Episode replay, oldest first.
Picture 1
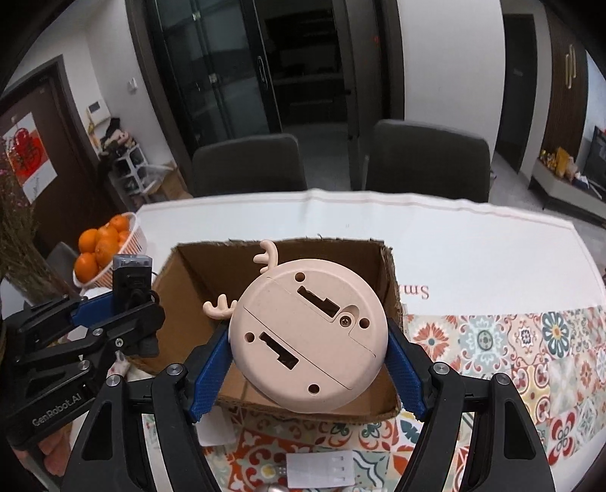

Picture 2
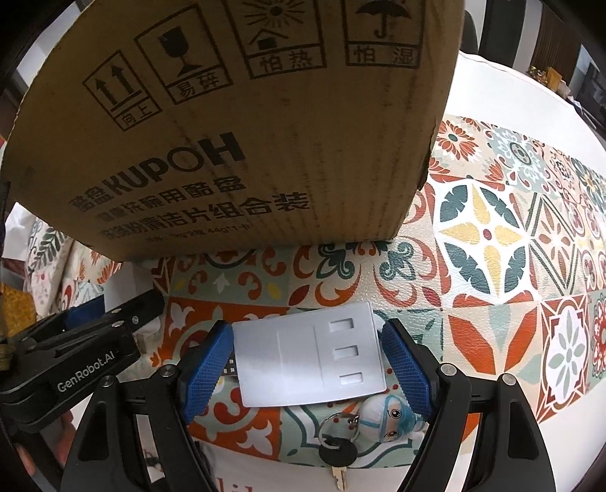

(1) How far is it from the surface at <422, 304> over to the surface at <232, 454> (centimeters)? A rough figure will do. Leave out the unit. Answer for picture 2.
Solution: 15
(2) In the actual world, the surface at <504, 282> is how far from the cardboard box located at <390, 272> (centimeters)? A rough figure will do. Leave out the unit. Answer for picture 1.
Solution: 30
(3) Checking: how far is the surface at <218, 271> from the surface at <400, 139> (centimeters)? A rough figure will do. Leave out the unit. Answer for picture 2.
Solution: 13
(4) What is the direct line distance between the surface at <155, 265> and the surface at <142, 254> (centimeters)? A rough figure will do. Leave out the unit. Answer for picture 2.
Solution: 2
